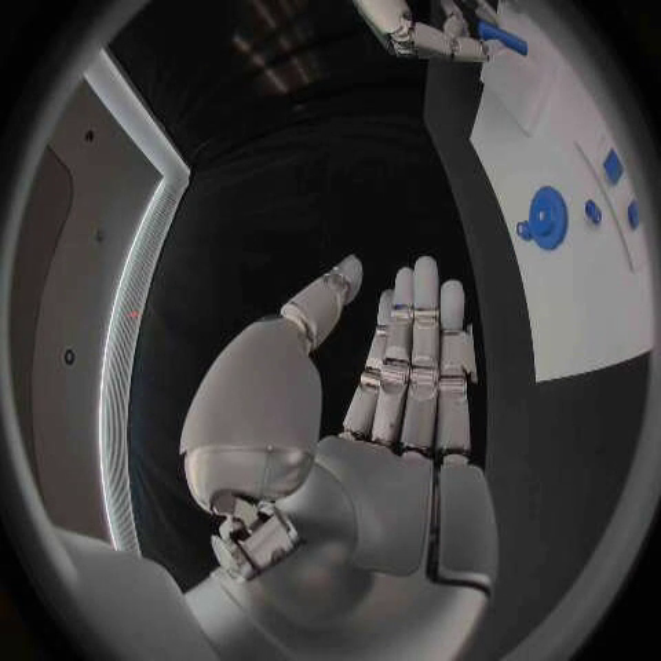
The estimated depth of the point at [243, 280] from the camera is 78.3 cm.
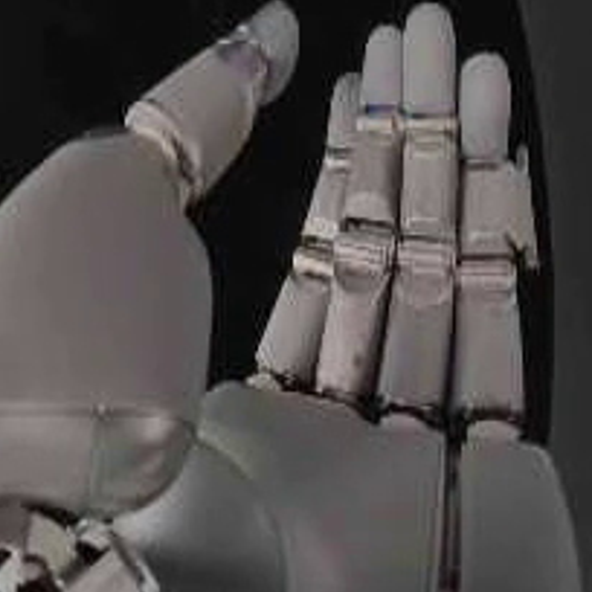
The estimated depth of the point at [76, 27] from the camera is 65.5 cm.
